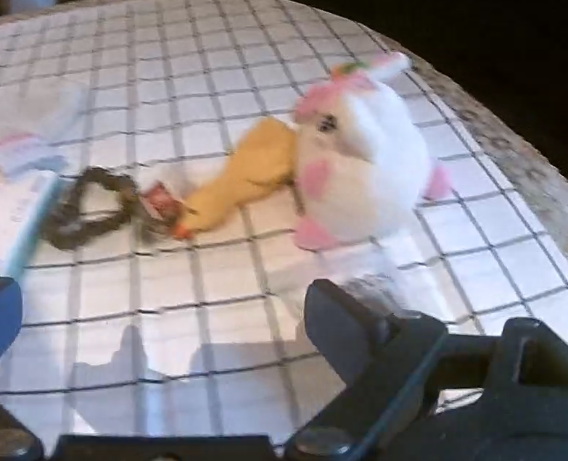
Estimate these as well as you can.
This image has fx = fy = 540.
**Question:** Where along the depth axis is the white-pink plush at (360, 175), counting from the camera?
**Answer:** 29.7 cm

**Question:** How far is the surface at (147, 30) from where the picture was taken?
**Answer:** 59.9 cm

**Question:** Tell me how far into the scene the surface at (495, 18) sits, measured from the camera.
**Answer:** 54.6 cm

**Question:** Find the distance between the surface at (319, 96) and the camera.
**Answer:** 32.9 cm

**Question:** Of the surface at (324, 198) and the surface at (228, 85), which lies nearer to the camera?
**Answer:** the surface at (324, 198)

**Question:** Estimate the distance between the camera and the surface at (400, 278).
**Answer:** 32.8 cm

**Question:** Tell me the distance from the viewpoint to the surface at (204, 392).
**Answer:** 27.1 cm

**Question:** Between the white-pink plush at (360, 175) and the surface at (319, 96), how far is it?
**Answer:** 6.4 cm

